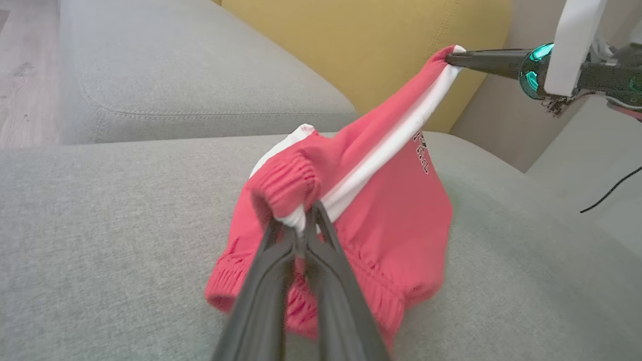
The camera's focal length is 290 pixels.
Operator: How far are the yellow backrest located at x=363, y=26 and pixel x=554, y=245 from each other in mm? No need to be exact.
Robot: 603 millimeters
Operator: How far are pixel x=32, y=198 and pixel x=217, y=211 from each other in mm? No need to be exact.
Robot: 124 millimeters
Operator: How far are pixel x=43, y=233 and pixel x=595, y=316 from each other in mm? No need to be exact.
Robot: 466 millimeters
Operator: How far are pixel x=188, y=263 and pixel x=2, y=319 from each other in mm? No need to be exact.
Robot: 90 millimeters
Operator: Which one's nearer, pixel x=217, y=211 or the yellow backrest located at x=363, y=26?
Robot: pixel x=217, y=211
